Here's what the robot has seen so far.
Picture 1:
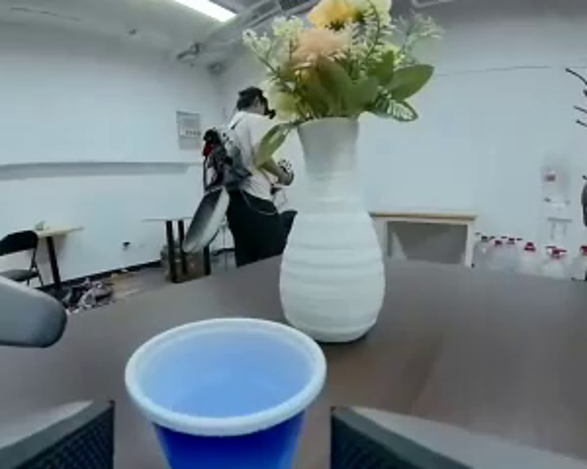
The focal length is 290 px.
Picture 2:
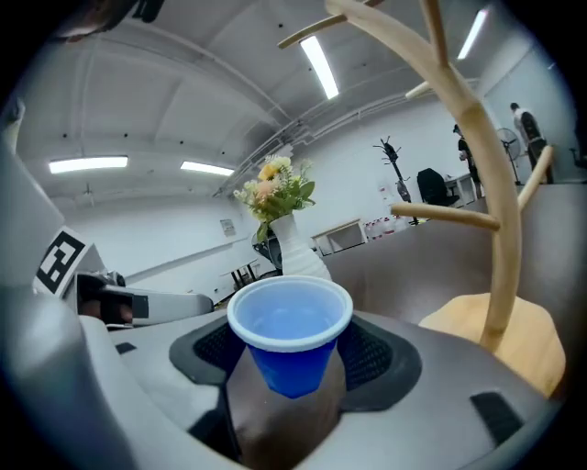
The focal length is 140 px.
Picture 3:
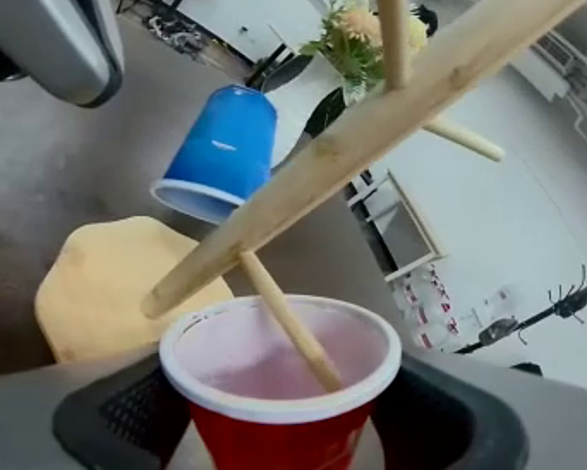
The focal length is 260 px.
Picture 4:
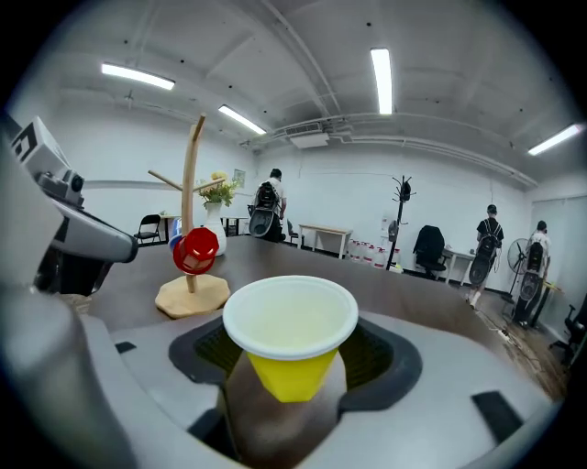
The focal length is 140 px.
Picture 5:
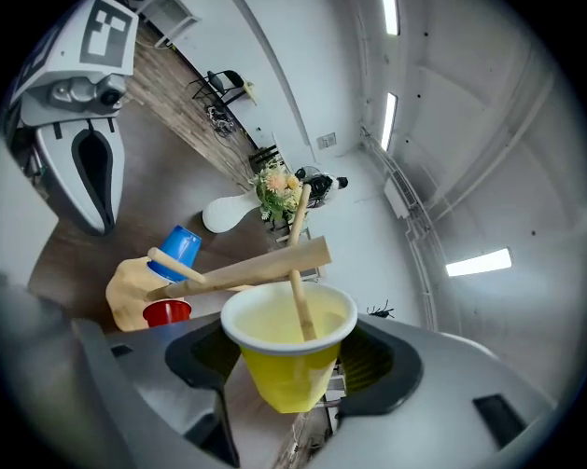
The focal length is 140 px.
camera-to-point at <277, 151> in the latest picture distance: 303 cm
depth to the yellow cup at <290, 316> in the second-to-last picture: 9 cm
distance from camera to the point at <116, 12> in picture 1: 244 cm
